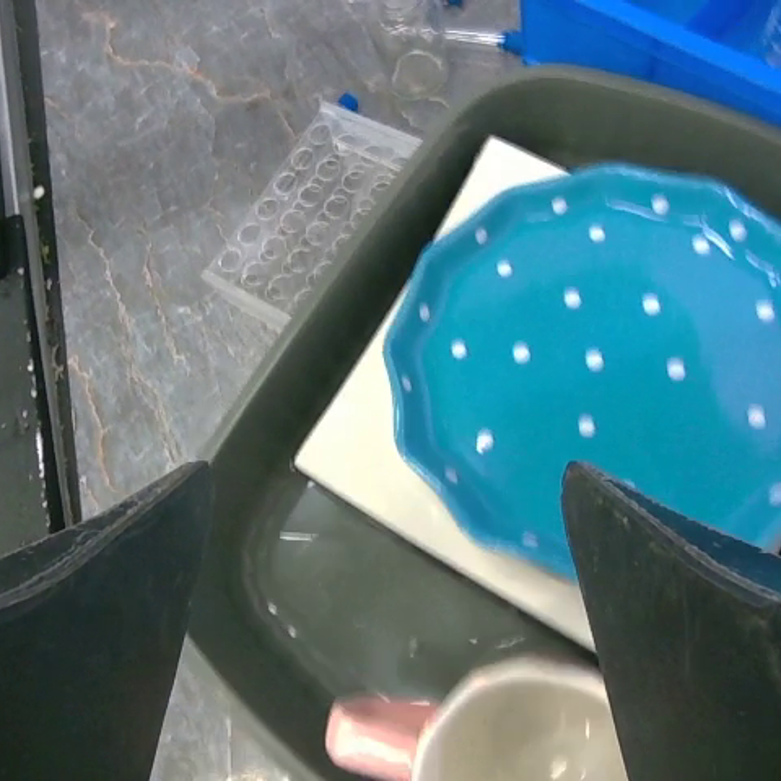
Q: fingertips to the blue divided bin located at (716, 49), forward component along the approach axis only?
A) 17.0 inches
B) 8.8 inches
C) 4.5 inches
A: B) 8.8 inches
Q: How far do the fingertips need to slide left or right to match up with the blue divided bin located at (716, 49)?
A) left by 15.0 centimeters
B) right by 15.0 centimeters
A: B) right by 15.0 centimeters
